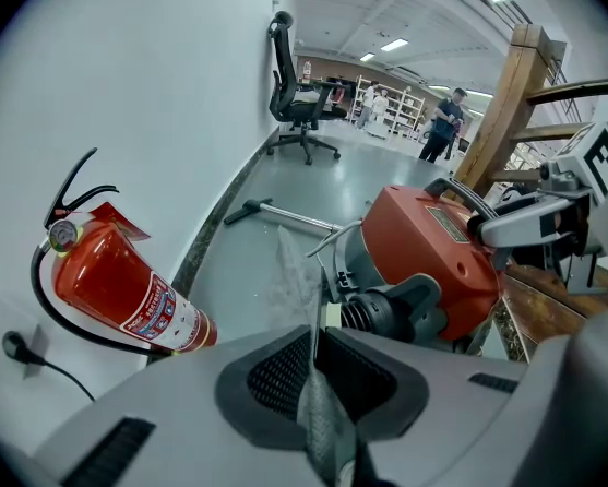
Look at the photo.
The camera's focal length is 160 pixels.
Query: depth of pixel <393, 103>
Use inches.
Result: 149 in.
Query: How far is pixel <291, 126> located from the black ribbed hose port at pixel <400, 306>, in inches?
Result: 71 in.
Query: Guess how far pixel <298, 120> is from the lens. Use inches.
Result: 48 in.
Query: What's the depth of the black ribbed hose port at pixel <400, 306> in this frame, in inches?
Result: 5 in.
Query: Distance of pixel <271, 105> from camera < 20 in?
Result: No.
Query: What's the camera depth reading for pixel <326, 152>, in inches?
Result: 62 in.
